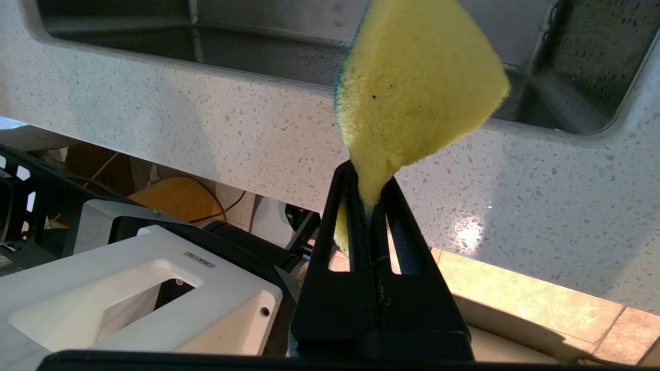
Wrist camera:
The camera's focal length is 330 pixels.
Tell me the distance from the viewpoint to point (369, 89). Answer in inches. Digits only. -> 3.9
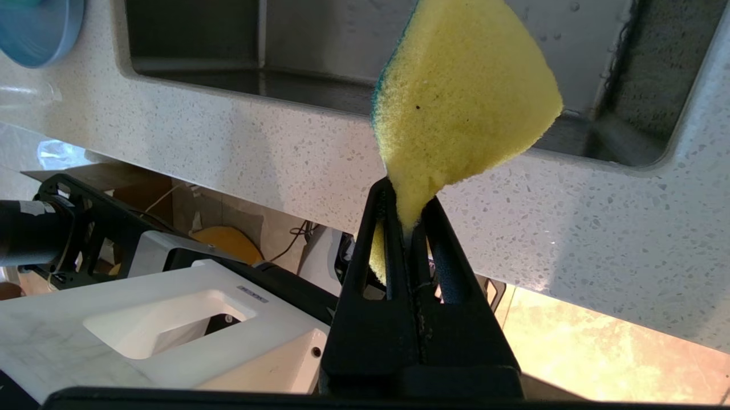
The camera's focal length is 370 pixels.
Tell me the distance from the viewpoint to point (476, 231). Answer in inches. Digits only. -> 11.4
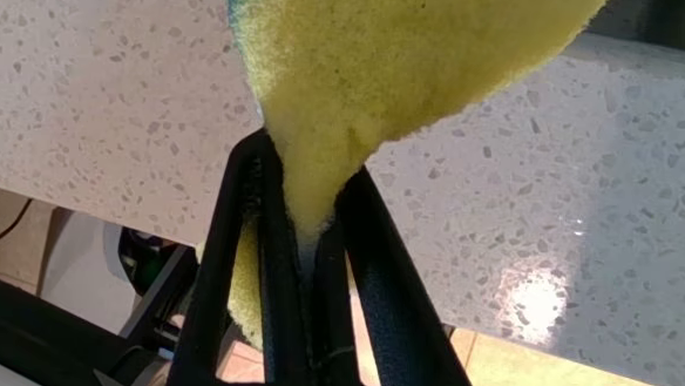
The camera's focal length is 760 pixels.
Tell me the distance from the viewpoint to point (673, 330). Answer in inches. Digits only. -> 10.3
